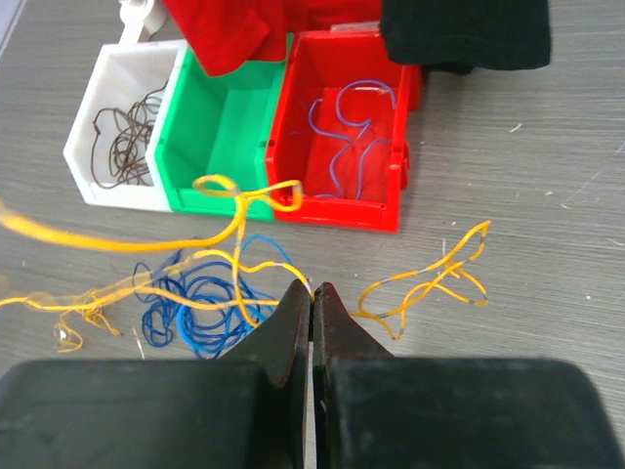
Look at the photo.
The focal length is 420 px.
I want the one farther from the camera, the spot at pixel (339, 206) or the spot at pixel (413, 372).
(a) the spot at pixel (339, 206)
(b) the spot at pixel (413, 372)
Answer:
a
Need to know how much deeper the spot at pixel (208, 306) is than the spot at pixel (485, 328).
(a) 4.6 cm
(b) 23.1 cm
(c) 7.9 cm
(d) 13.5 cm
Answer:
c
How much distance separates the camera from the spot at pixel (430, 218)?
(a) 40.1 cm
(b) 22.7 cm
(c) 71.1 cm
Answer:
a
whats closer to the camera the spot at pixel (39, 64) or the spot at pixel (245, 325)
(a) the spot at pixel (245, 325)
(b) the spot at pixel (39, 64)
Answer:
a
